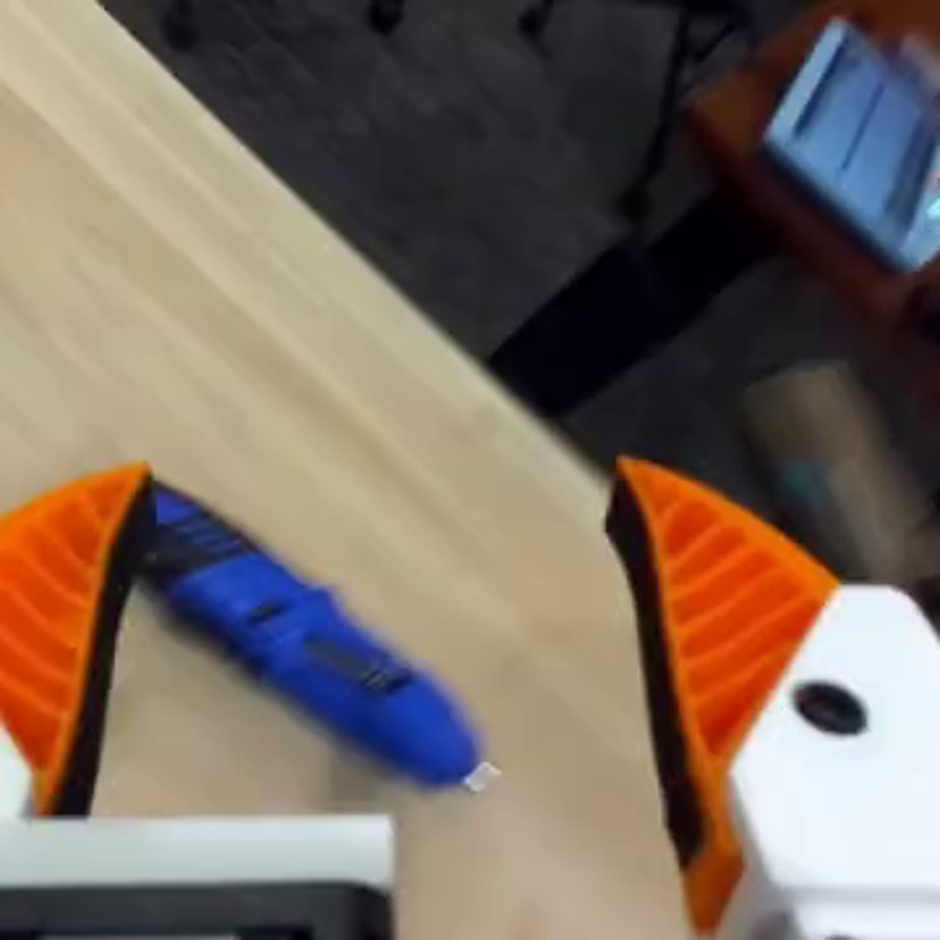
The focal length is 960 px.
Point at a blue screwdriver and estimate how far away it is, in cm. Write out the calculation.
Location: (267, 614)
Edges: (281, 691), (340, 608)
Size in the image = √((340 − 281)² + (691 − 608)²) = 102 px
Physical size ≈ 4.3 cm
Depth = focal length × physical size ÷ size in the image = 960 × 4.3 ÷ 102 = 40.5 cm
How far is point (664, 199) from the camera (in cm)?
241.9
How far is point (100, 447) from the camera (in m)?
0.447
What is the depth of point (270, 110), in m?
2.011
